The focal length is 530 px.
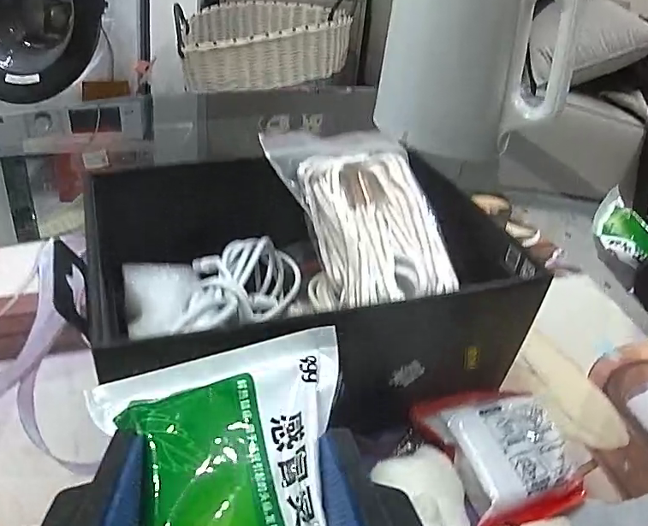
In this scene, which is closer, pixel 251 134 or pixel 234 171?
pixel 234 171

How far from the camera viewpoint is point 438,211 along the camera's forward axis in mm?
271

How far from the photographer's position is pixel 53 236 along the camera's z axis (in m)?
0.31

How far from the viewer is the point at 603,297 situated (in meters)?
0.34

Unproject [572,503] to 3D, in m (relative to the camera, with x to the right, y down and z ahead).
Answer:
(0.108, 0.095, 0.185)

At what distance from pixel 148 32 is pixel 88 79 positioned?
0.677ft

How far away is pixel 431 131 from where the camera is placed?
0.50 m

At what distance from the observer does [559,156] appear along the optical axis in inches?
53.86

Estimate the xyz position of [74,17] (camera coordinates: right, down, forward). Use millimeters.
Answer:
(-587, -627, 1094)

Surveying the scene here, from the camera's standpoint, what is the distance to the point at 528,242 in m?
0.38

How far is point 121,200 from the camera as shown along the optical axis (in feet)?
0.76

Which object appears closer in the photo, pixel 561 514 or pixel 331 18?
pixel 561 514

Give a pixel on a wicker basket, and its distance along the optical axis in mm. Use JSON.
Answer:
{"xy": [267, 44], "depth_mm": 1087}

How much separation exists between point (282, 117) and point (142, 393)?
0.45m

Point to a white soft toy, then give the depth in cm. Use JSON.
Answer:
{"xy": [442, 499], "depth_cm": 17.0}

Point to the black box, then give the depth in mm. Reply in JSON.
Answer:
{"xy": [442, 351], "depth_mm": 200}

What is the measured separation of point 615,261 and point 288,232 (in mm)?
168

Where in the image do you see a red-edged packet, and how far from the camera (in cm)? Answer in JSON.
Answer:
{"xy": [510, 453], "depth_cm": 18.8}

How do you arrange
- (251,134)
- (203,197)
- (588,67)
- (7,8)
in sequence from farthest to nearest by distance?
(588,67), (7,8), (251,134), (203,197)

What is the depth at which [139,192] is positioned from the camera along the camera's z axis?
234mm

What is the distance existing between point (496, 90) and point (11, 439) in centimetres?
48.3
